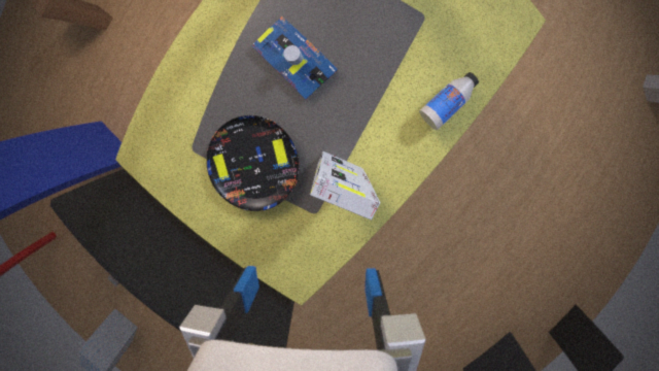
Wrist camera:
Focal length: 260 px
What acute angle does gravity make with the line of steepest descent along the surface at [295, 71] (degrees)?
around 90°
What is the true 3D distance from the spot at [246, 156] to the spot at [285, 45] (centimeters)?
around 23 cm
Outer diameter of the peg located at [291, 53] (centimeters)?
around 3 cm
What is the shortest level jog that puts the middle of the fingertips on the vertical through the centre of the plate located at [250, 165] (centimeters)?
around 14 cm
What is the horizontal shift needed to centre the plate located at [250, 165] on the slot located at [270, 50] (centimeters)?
around 22 cm
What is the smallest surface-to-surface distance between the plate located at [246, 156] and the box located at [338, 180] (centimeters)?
around 3 cm
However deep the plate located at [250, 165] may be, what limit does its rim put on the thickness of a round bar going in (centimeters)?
around 19 cm
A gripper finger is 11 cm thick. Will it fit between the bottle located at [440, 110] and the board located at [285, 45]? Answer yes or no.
yes
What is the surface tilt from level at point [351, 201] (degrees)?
around 0°
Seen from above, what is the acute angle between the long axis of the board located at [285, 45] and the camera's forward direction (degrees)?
around 45°
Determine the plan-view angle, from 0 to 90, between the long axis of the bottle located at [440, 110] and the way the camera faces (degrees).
around 45°
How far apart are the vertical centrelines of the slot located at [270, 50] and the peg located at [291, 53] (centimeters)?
around 5 cm
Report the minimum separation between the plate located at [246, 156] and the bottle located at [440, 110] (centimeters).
around 25 cm
